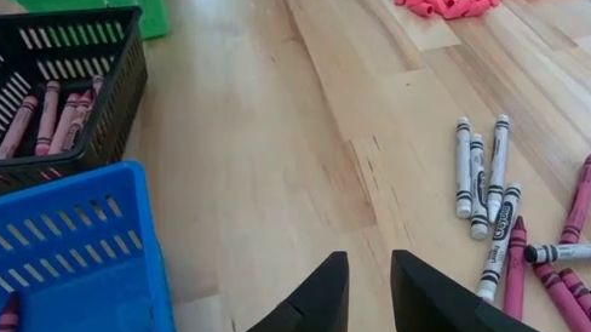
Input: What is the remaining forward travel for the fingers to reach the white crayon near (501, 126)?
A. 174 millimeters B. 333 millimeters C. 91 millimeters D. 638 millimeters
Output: A.
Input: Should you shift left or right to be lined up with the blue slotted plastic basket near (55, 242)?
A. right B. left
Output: B.
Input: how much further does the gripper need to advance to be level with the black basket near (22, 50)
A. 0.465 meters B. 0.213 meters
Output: B.
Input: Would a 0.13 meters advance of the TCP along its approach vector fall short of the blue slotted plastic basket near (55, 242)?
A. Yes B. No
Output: B.
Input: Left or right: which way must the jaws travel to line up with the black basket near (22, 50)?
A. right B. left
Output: B.
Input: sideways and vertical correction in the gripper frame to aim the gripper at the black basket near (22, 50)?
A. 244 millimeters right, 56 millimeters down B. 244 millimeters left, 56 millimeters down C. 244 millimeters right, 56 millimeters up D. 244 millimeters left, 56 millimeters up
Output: D.
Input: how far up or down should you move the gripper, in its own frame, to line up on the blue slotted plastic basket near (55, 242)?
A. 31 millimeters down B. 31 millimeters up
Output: A.
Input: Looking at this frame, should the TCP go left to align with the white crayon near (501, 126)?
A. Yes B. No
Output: B.
